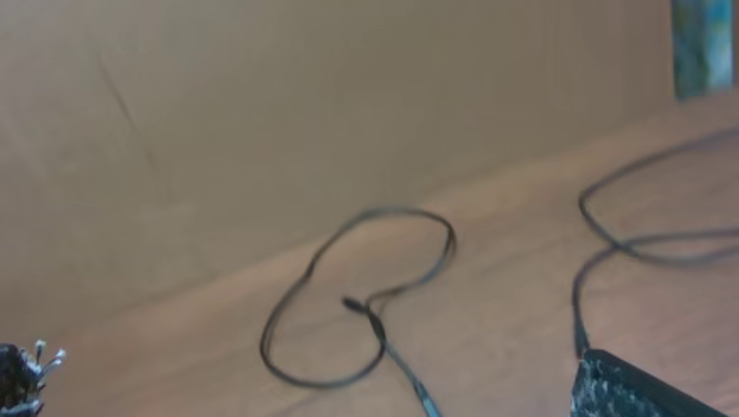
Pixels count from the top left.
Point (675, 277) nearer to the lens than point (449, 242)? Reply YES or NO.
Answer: YES
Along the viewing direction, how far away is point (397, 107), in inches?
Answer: 27.3 in
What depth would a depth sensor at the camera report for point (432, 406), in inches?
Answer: 18.8 in
